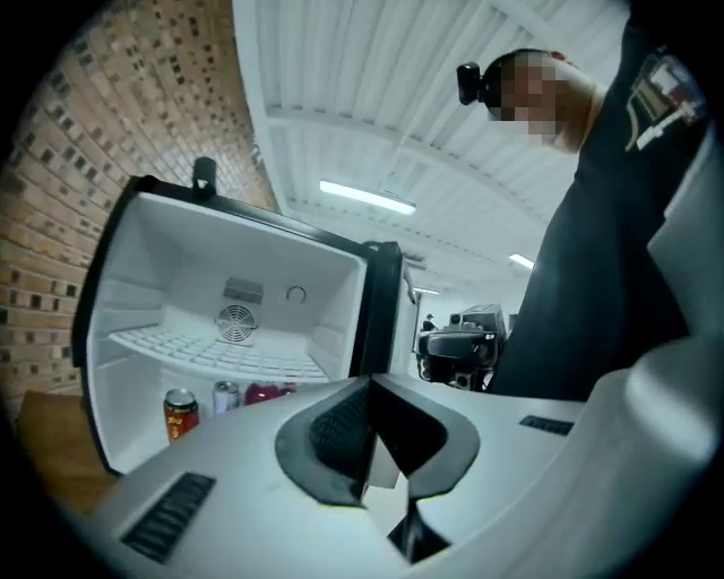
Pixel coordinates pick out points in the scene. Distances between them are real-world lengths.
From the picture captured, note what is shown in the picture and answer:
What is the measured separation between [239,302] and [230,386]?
0.563ft

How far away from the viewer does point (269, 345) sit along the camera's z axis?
33.6cm

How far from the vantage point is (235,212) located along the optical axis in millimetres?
181

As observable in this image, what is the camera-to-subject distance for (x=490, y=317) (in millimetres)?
204

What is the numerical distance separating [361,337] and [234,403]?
250mm

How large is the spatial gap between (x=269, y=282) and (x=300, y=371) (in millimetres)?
198

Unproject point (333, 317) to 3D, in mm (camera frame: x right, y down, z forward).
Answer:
(-54, 51, 295)

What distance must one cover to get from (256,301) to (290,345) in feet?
0.404

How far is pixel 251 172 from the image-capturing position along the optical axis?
1.373 meters

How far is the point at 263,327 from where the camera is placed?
0.337 m

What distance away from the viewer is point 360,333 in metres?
0.230

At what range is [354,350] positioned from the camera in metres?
0.226

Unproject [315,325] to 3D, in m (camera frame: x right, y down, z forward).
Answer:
(-0.110, 0.083, 0.374)

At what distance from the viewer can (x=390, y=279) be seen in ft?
0.738

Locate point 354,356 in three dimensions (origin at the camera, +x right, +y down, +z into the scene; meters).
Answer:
(-0.012, 0.094, 0.224)

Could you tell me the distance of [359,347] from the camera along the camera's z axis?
226 millimetres
